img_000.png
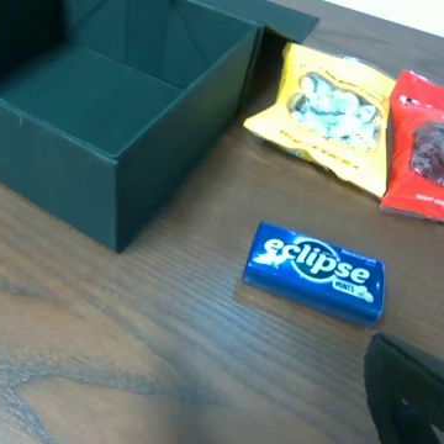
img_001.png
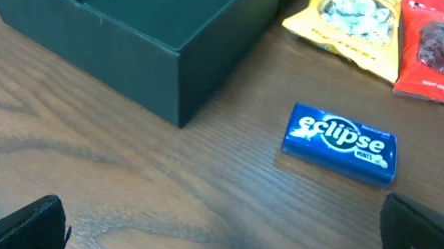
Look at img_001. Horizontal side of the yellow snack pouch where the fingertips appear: left
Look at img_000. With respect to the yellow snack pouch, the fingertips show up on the left side of the frame.
